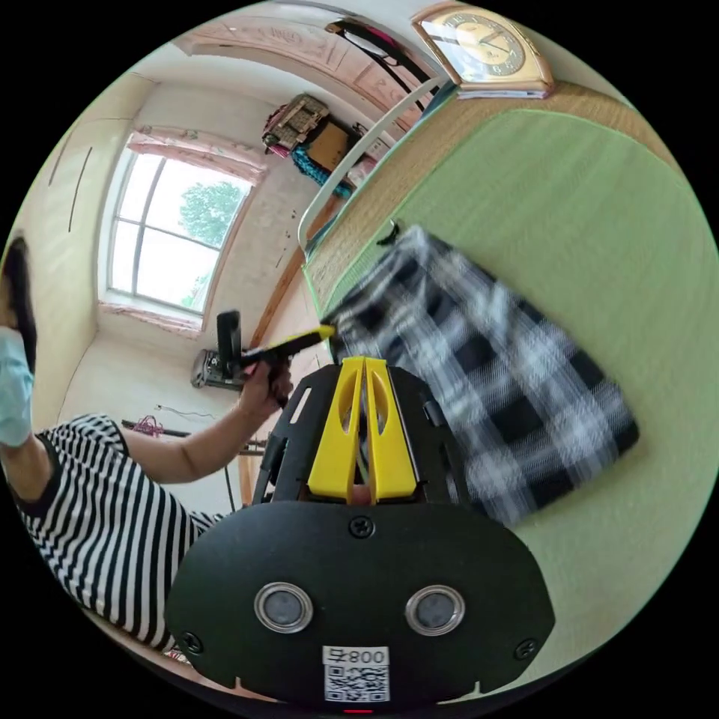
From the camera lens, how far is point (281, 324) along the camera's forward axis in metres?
2.624

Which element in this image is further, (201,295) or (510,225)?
(201,295)

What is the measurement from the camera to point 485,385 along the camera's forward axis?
6.76 inches

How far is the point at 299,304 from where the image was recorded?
7.366 ft

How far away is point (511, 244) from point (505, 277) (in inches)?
1.81

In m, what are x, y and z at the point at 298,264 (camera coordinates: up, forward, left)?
(1.287, 2.435, 0.756)

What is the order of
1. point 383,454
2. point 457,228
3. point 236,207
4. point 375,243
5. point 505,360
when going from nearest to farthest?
point 383,454
point 505,360
point 457,228
point 375,243
point 236,207

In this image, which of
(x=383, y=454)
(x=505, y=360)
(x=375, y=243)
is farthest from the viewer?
(x=375, y=243)

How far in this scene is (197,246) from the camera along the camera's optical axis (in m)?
2.046

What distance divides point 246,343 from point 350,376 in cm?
359.9

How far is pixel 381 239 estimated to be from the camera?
336 mm

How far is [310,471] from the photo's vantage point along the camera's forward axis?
0.063m

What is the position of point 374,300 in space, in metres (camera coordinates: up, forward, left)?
(0.094, 0.294, -0.024)

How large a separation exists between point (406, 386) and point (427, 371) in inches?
5.10

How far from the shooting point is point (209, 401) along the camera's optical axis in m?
2.937

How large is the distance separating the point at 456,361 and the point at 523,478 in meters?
0.127

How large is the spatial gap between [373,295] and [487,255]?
16.3 cm

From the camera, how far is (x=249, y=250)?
2159 mm

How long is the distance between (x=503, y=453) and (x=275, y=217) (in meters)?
2.748

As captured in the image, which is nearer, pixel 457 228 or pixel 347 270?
pixel 457 228

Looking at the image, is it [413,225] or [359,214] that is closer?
[413,225]

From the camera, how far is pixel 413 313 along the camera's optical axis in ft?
0.807

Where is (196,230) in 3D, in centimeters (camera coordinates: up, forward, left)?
(173.5, 186.6, 206.7)
